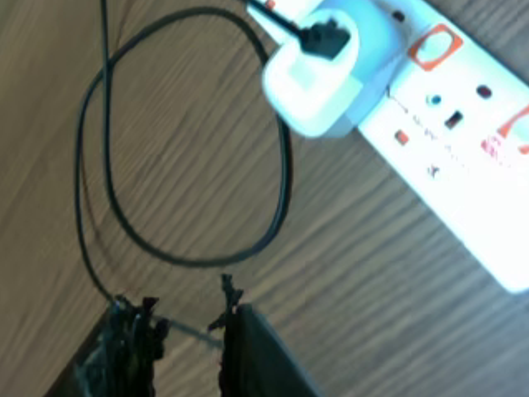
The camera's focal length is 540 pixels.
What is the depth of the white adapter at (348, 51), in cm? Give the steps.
Physical size ≈ 6.7 cm
Endpoints: (287, 124), (382, 11)
Apparent size = √((382 − 287)² + (124 − 11)²) = 148 px
Depth = focal length × physical size / apparent size = 540 × 6.7 / 148 = 24.4 cm
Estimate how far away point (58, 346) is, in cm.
46.2
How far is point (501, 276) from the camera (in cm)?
22.5
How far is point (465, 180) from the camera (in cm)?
23.4
